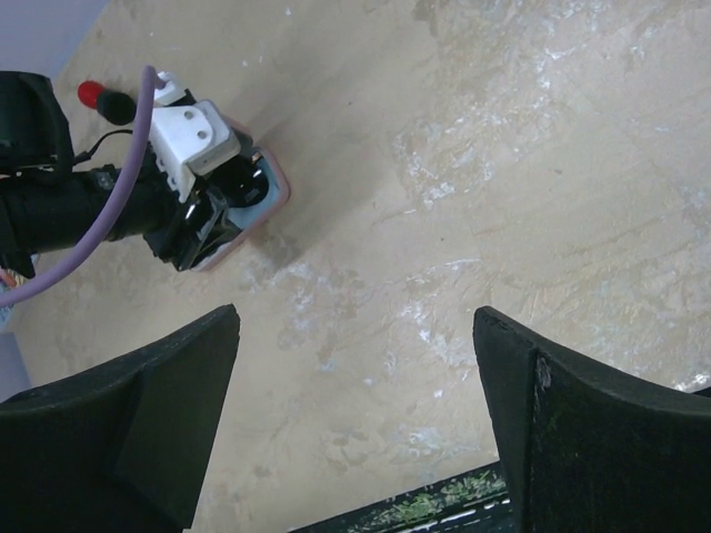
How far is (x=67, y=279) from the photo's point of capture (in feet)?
2.12

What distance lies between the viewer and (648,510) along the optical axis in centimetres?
6.6

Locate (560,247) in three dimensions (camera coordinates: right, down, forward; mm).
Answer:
(154, -20, 339)

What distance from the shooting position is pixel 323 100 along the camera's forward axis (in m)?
0.43

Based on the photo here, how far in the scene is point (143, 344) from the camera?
0.57 metres

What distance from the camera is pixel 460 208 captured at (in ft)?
1.23

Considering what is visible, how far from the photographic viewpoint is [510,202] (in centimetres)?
35.5

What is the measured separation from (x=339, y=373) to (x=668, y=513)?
38.7 cm

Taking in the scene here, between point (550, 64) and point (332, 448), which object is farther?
point (332, 448)

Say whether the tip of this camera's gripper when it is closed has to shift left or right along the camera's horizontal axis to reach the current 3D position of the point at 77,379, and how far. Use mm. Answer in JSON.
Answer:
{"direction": "left", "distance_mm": 57}

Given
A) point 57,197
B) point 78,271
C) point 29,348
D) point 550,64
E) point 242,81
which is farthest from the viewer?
point 29,348

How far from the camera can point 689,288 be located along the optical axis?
30.2 centimetres

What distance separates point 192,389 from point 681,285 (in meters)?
0.33

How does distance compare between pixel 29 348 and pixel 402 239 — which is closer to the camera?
pixel 402 239

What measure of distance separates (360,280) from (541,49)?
0.25 m

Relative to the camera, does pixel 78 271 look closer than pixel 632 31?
No

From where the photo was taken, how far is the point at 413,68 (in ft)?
1.27

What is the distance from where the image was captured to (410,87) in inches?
15.29

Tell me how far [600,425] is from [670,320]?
296 mm

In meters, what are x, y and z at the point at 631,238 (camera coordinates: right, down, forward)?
(0.197, -0.025, 0.317)

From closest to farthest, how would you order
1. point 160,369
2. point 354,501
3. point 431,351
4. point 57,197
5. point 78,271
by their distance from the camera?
point 160,369
point 57,197
point 431,351
point 354,501
point 78,271

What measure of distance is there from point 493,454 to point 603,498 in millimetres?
327

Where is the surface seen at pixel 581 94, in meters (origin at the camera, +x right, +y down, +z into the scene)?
(0.166, -0.134, 0.327)

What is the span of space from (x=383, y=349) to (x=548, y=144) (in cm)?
22.6

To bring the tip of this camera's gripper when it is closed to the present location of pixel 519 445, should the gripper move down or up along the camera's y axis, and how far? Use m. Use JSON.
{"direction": "down", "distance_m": 0.028}

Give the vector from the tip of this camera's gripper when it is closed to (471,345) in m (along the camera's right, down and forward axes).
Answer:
(0.095, 0.048, 0.226)

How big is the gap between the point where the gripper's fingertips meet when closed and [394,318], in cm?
26.0
